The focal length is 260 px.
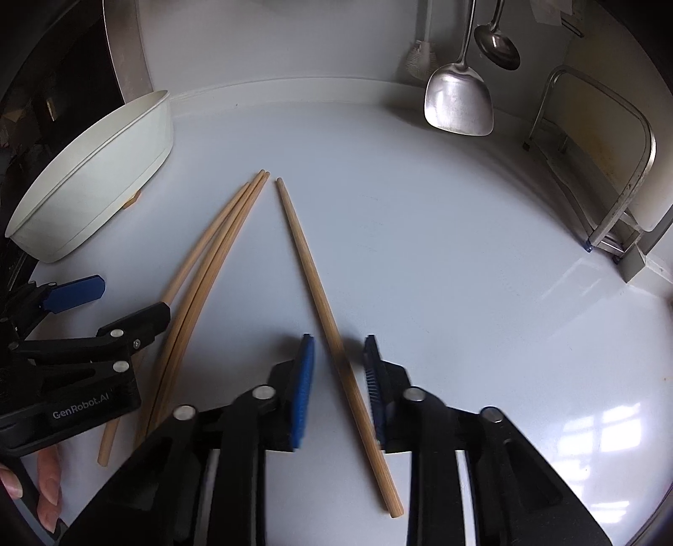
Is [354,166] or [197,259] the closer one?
[197,259]

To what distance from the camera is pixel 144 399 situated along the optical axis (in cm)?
10.7

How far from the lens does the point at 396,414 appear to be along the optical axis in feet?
0.244

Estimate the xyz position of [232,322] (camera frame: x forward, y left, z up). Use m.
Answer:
(0.136, 0.059, -0.020)

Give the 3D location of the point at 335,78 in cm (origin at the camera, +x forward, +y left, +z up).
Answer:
(28.7, 0.3, 30.4)

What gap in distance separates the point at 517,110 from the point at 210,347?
48.2 centimetres

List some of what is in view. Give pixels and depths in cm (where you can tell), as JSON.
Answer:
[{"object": "brush", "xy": [421, 55]}, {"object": "metal rack", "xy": [606, 168]}, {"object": "ladle", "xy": [496, 42]}, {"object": "metal spatula", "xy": [459, 101], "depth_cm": 22.3}, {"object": "single chopstick", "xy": [320, 290], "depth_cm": 14.5}]

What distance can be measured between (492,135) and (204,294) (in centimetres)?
41.6

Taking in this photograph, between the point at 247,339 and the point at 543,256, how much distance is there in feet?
0.755

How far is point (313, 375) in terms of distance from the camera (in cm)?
12.2

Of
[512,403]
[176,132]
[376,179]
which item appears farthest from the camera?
[176,132]

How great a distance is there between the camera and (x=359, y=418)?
0.111 metres

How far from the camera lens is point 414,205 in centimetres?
18.8

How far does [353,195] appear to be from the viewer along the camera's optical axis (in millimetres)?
192

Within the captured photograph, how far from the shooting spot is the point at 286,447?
0.069 m

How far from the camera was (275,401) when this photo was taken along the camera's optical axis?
0.241 ft

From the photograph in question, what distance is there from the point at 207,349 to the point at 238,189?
0.138 m

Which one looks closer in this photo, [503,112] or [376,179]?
[376,179]
